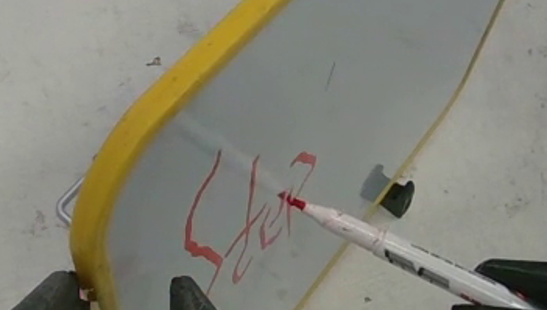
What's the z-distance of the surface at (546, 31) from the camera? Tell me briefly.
60.4 cm.
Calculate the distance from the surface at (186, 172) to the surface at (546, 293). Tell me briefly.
Just about 15.0 cm.
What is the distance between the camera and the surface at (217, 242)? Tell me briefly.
Around 19.7 cm.
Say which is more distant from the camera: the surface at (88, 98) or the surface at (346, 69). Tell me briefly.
The surface at (88, 98) is more distant.
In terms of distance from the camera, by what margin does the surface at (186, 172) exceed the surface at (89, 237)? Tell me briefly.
The surface at (186, 172) sits 3.1 cm further back.
